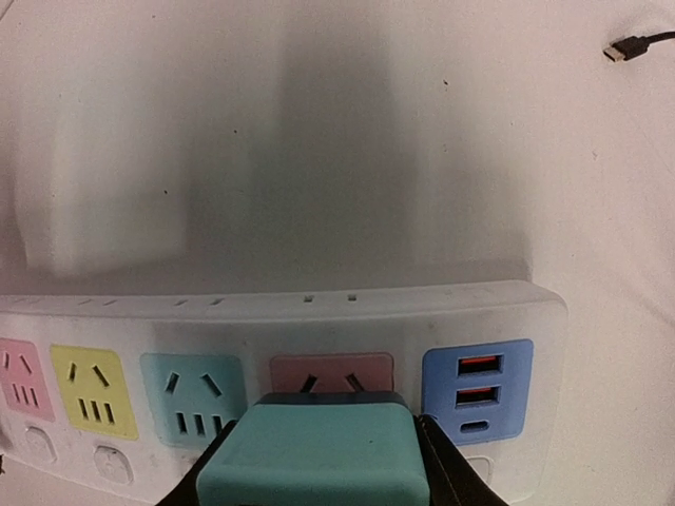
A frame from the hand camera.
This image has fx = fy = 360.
Q1. Pixel (289, 112) to the plug at pixel (316, 452), how far (centimeters)? Return JSON.
A1. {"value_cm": 10}

Q2. State how much farther from the camera pixel (497, 465) is than the plug at pixel (316, 452). Answer in centimeters. Return JSON.
A2. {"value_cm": 3}

Q3. How far into the scene is pixel (608, 381), counting from the camera (centimeters)? Return JSON.
A3. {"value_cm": 12}

Q4. Tell me the distance from the camera to pixel (138, 100). Answer in centimeters. Return JSON.
A4. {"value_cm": 12}

Q5. how far away is pixel (307, 100) from the camera in this shot
Answer in centimeters. Return JSON.
A5. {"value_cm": 12}

Q6. Which has the larger depth value, pixel (552, 381) or pixel (289, 112)? Return JSON.
A6. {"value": "pixel (289, 112)"}

Q7. I'd like to know the distance between pixel (138, 100) and pixel (206, 428). Answer in centimeters. Return JSON.
A7. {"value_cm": 12}

Q8. Range to pixel (206, 428) (centimeters)? Return JSON.
A8. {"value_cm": 10}

